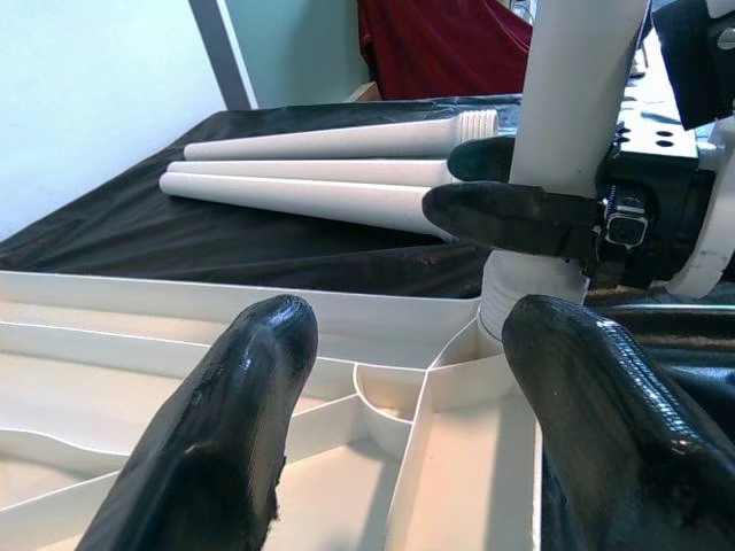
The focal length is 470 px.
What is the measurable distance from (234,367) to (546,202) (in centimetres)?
14.5

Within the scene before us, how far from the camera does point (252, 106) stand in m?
0.835

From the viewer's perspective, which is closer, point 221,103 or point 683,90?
point 683,90

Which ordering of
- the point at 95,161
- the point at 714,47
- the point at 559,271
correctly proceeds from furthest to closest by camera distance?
1. the point at 95,161
2. the point at 559,271
3. the point at 714,47

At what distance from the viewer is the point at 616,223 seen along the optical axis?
0.547 feet

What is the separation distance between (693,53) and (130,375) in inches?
11.73

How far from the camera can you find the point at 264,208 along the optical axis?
42.3 centimetres

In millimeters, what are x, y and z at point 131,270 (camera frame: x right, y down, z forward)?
(-195, -1, 383)

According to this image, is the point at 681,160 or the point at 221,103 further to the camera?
the point at 221,103

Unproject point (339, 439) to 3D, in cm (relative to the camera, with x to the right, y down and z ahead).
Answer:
(-1.4, 7.5, 21.1)

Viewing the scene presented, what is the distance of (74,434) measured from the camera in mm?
240

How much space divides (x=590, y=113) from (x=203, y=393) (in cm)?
16.7

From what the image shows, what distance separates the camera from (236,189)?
0.435m

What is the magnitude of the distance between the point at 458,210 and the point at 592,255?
2.10 inches

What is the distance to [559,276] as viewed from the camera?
0.200m

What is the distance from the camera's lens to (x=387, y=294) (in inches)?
11.77

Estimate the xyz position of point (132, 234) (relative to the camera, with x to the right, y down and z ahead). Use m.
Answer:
(-0.226, -0.035, 0.447)

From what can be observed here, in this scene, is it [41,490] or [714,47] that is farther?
[41,490]

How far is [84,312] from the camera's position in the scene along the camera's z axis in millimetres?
368

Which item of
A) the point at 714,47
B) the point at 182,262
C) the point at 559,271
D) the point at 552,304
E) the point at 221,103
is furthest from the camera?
the point at 221,103

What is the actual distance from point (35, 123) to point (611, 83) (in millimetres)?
554

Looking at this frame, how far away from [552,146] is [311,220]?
250 millimetres

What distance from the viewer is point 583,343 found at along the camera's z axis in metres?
0.073
